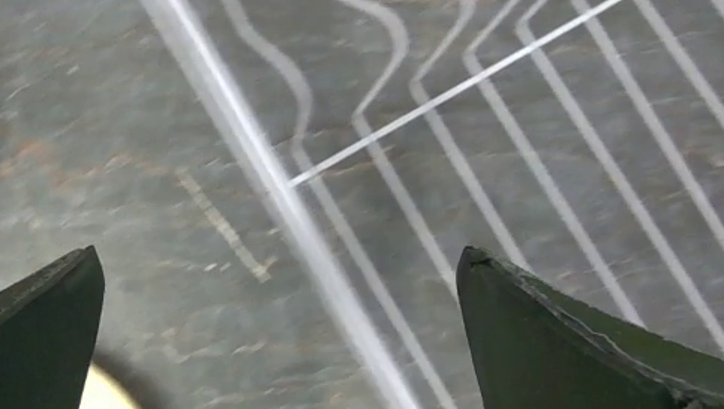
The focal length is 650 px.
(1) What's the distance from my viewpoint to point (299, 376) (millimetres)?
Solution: 311
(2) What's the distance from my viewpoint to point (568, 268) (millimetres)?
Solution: 329
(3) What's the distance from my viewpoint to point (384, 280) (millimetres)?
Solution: 319
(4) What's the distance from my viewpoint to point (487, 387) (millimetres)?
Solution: 135
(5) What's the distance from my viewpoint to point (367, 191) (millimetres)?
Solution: 322
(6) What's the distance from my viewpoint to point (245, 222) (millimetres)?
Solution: 314
